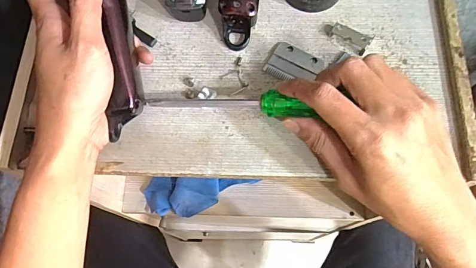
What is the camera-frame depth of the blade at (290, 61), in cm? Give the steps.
Opposite edges: (269, 54), (316, 76)
Actual size across the line of sight ≈ 4.7 cm
Size in pixels = sqrt((316 - 269)^2 + (76 - 54)^2) = 52 px
Focal length ≈ 370 px
Distance from the camera = focal length * actual size / size in pixels = 370 * 4.7 / 52 = 33.4 cm
